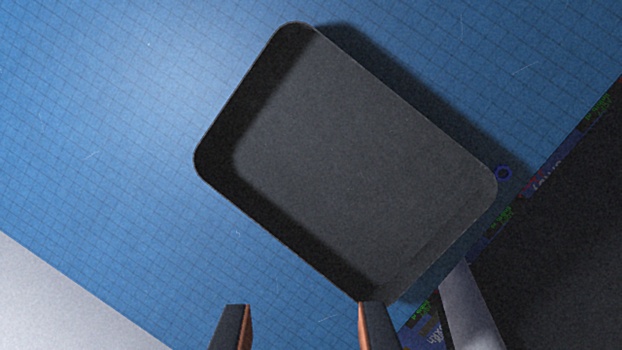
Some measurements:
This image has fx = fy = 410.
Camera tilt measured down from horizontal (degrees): 74 deg
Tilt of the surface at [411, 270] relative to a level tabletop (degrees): 90 deg
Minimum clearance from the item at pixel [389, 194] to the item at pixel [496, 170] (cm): 0.8 cm
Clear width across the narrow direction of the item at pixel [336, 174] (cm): 19.1 cm
